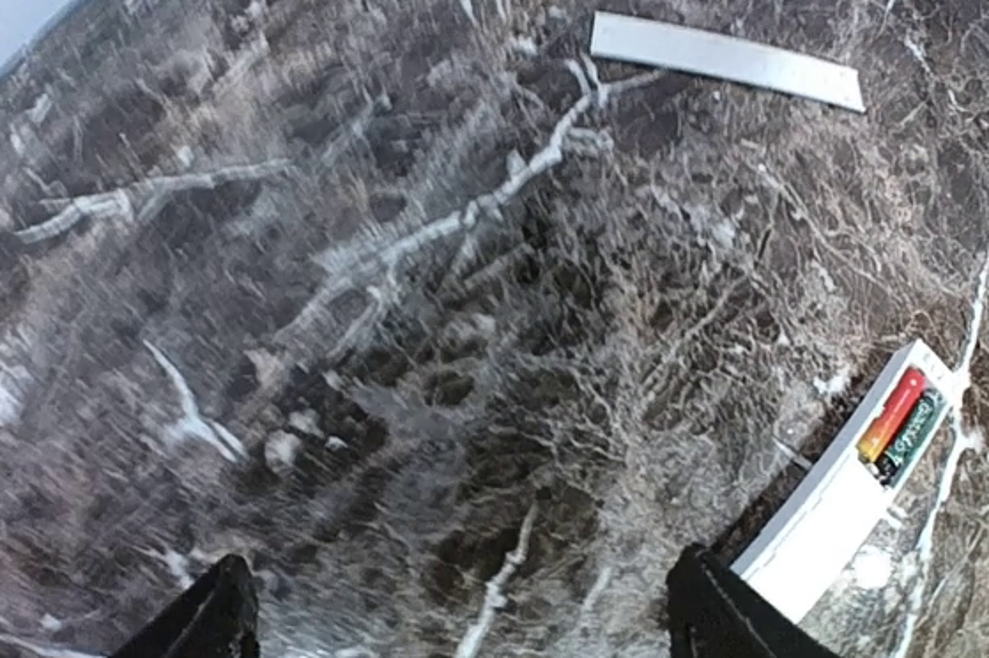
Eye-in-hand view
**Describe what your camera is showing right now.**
Two dark gripper fingers are above a brown, marble-like surface with white veins, where a white device with an open battery compartment lies near a separate flat, pale strip.

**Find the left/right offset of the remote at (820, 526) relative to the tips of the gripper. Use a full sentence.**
The lateral offset of the remote at (820, 526) from the gripper fingertips is 124 mm right.

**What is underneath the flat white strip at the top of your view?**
A brown, white-veined surface

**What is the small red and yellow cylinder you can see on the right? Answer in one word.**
Battery

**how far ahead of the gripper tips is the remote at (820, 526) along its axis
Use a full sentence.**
The along-axis distance from the fingertips to the remote at (820, 526) works out to 56 mm.

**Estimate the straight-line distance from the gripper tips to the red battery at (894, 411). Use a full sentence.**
The gap between the jaw tips and the red battery at (894, 411) is about 186 mm.

